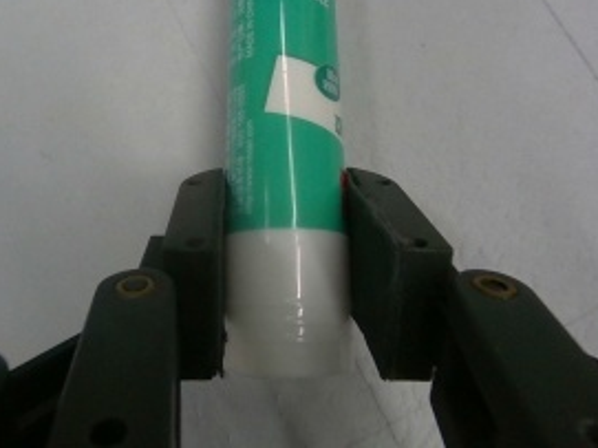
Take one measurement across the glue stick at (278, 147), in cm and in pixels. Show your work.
True span ~ 2.0 cm
Edges: (228, 147), (340, 147)
Span in pixels = 340 - 228 = 112 px
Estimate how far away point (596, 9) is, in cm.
12.9
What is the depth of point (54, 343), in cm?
11.1
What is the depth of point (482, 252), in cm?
11.7
